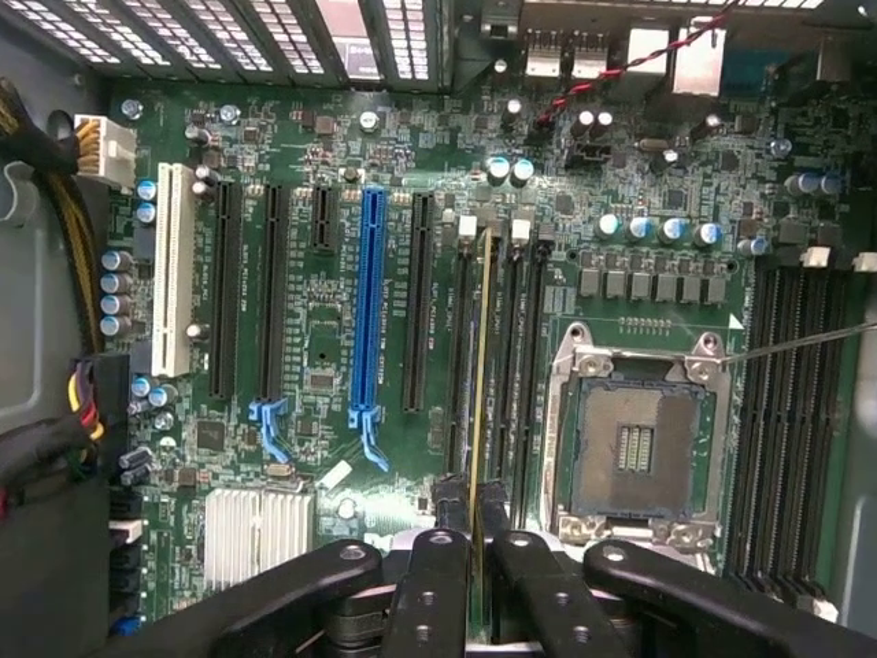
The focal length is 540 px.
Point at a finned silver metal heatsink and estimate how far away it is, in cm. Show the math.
Pixel: (256, 528)
Opposite edges: (206, 538), (310, 541)
Span in the image = √((310 - 206)² + (541 - 538)²) = 104 px
Actual span ≈ 4.4 cm
Depth = focal length · actual span / span in the image = 540 · 4.4 / 104 = 22.8 cm
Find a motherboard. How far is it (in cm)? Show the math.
Pixel: (376, 295)
Opposite edges: (121, 350), (854, 358)
Span in the image = √((854 - 121)² + (358 - 350)²) = 733 px
Actual span ≈ 31.6 cm
Depth = focal length · actual span / span in the image = 540 · 31.6 / 733 = 23.3 cm
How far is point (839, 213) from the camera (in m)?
0.22
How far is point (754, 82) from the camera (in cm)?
21.9
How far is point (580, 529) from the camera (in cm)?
23.0
